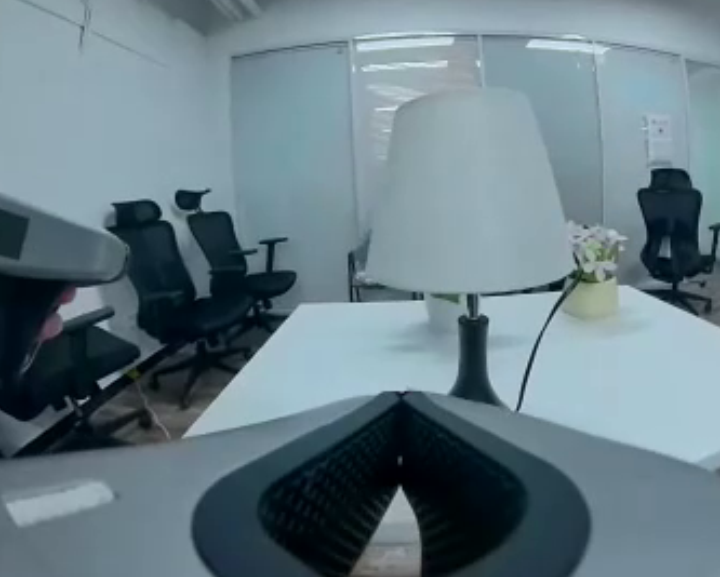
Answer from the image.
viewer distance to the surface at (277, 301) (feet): 9
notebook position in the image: No notebook in view
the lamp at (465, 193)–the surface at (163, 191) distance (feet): 8
